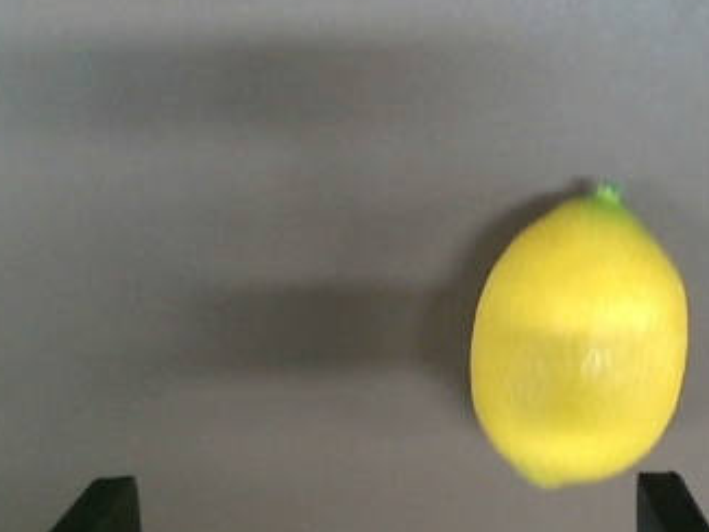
The 3D distance between pixel column 241, row 234 and the lemon seen at column 581, row 339 comes to 12.2 cm.
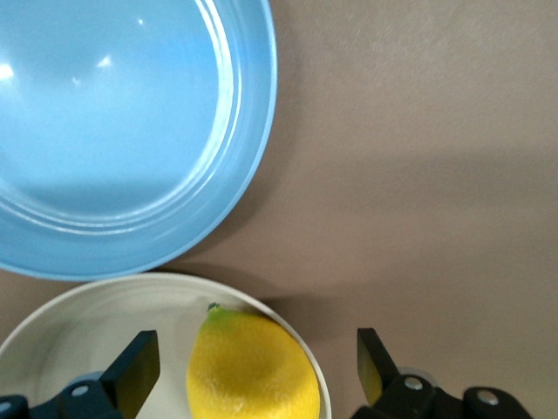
The 3D distance between the beige plate seen at column 78, row 337 and pixel column 55, row 208 comes to 8.3 cm.
